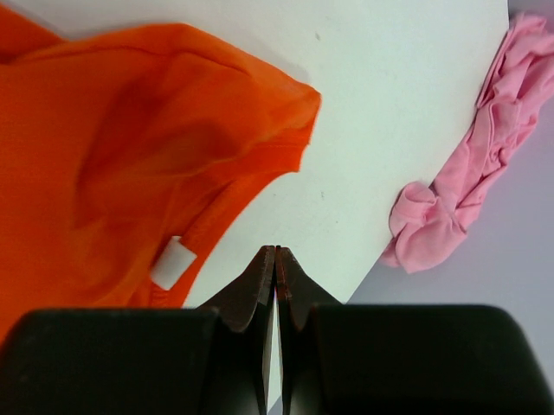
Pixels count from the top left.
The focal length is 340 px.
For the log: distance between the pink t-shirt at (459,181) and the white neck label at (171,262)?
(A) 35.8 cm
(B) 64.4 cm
A

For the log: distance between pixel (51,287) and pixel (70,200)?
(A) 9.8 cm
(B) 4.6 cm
B

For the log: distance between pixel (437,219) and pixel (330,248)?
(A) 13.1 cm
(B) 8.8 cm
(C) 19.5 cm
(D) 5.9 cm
A

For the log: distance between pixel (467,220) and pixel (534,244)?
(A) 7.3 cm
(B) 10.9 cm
A

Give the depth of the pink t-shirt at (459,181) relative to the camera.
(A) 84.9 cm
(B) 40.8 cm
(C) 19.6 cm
B

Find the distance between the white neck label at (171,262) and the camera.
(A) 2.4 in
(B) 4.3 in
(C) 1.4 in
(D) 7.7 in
D

